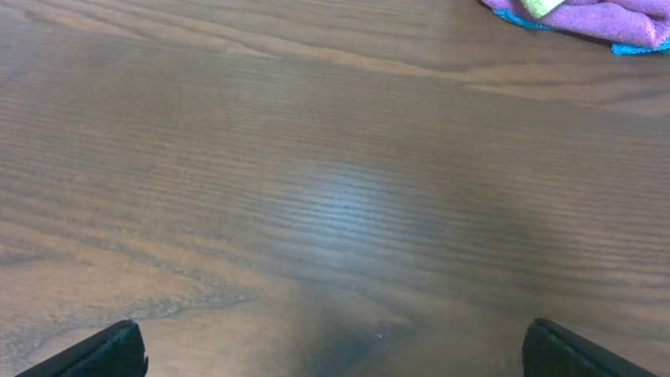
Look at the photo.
how far left or right do the fingers have to go to be in line with the purple cloth at column 603, row 21
I need it in cm.
Answer:
20.9cm right
What's the approach distance from the fingertips to the purple cloth at column 603, row 21, in cm?
Answer:
26.0cm
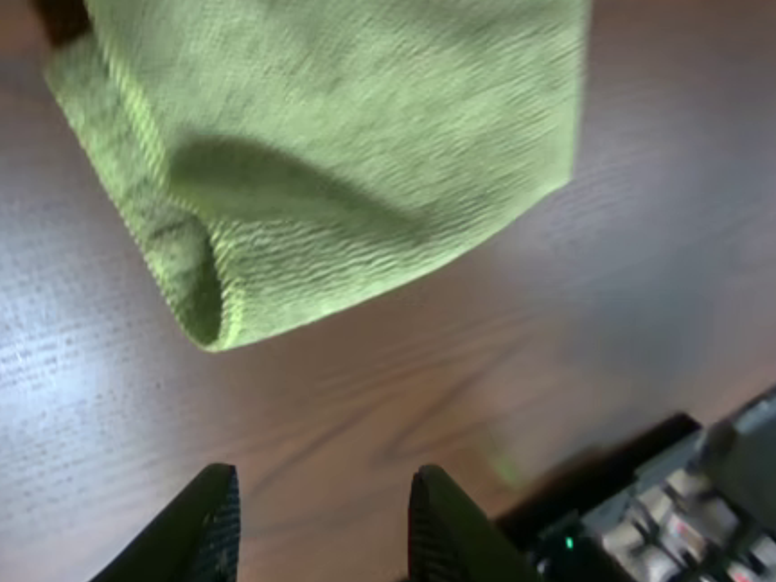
how far left or right do the fingers have to go to be in line with the green cloth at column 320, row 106
I need it in cm.
Answer:
0.1cm right
What's the approach distance from the fingertips to the green cloth, in cm?
Answer:
8.8cm
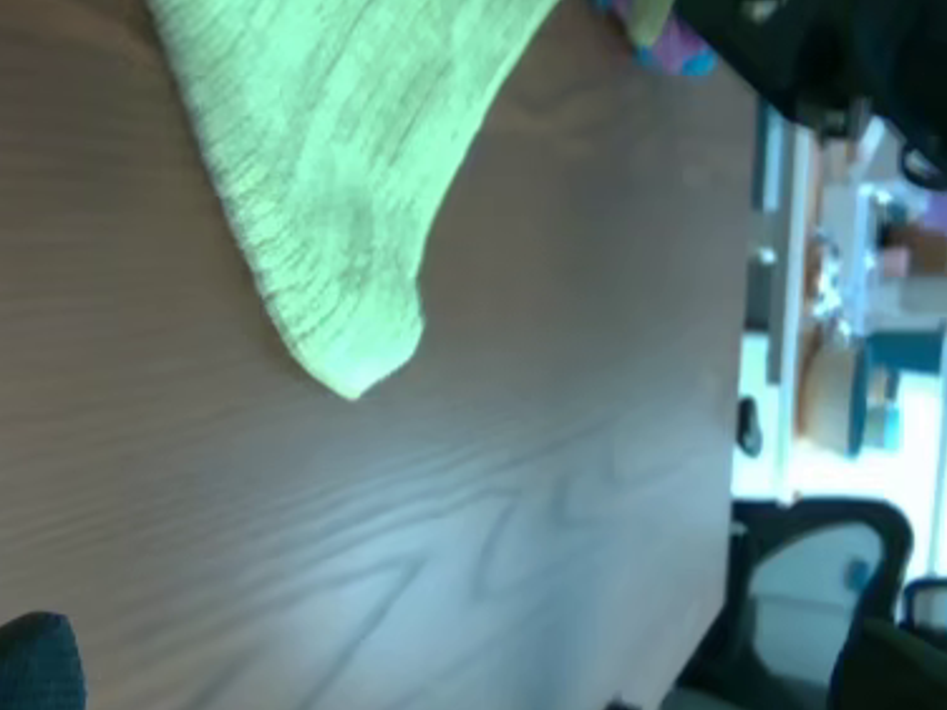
how far left or right do the fingers have to go to be in line with the green cloth at column 348, row 23
I need it in cm.
Answer:
3.3cm left
What's the approach distance from the fingertips to the green cloth at column 348, row 23, in cm?
Answer:
22.9cm
